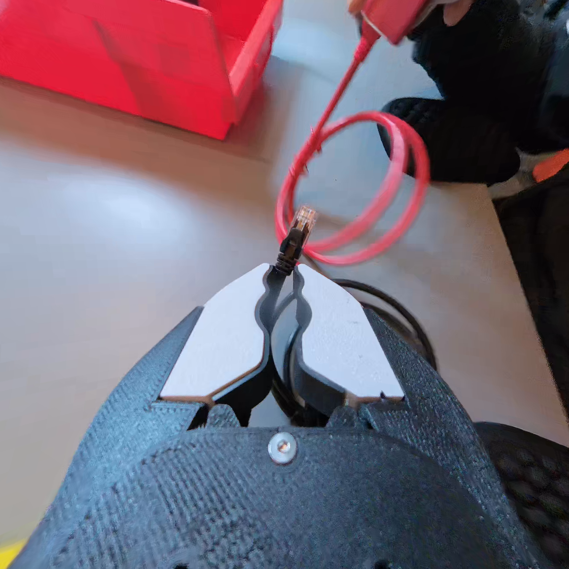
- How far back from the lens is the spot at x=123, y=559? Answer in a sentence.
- Judging by eye, the spot at x=123, y=559 is 3.7 centimeters from the camera.
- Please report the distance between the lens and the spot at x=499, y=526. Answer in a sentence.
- The camera sees the spot at x=499, y=526 at a depth of 4.3 centimeters.
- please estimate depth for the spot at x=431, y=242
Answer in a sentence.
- The distance between the lens and the spot at x=431, y=242 is 25.3 centimeters.
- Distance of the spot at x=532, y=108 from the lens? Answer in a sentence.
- The depth of the spot at x=532, y=108 is 30.0 centimeters.
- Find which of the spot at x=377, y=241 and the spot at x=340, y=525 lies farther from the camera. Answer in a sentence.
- Of the spot at x=377, y=241 and the spot at x=340, y=525, the one with the larger depth is the spot at x=377, y=241.
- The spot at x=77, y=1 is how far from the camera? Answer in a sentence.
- The z-distance from the camera to the spot at x=77, y=1 is 16.4 centimeters.
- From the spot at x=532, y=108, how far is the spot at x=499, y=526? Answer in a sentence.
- As the crow flies, the spot at x=532, y=108 to the spot at x=499, y=526 is 45.9 centimeters.
